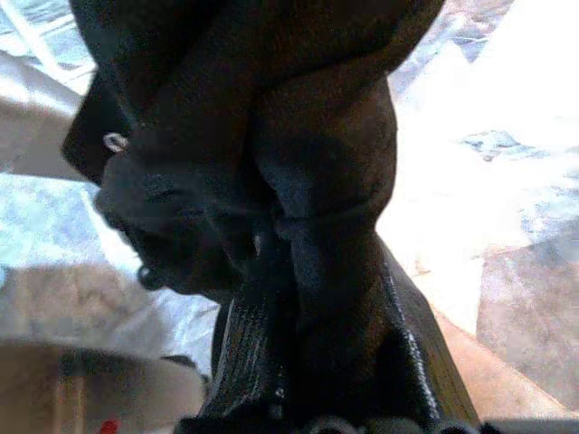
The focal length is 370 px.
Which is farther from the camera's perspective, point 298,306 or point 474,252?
point 474,252

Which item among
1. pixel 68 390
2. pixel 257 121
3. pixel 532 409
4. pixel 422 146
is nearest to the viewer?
pixel 257 121

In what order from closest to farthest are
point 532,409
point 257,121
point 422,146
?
point 257,121
point 532,409
point 422,146

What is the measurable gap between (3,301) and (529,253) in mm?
1166

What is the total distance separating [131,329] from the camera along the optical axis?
2.447 ft

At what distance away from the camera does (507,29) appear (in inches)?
30.95

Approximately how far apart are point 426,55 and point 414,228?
1.809 ft

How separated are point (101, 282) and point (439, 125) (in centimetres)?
89.6

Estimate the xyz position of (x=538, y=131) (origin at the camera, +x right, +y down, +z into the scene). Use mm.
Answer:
(567, -182, 836)

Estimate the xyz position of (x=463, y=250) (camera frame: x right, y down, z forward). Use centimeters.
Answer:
(37.2, 8.3, 78.6)

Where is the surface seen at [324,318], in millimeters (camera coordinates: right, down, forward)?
(6, 18, 60)

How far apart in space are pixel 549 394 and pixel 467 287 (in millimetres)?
224

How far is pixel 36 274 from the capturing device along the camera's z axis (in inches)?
33.55

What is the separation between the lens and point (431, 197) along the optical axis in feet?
2.768

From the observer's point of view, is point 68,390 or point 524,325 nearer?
point 68,390

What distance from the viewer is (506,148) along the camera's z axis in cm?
89.5

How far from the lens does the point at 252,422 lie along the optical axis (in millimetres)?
62

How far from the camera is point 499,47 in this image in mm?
789

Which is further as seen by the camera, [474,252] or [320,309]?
[474,252]

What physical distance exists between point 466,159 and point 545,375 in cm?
47.9

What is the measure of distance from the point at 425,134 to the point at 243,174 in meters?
0.947

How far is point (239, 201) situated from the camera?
2.68 inches

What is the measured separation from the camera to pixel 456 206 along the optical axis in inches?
32.71
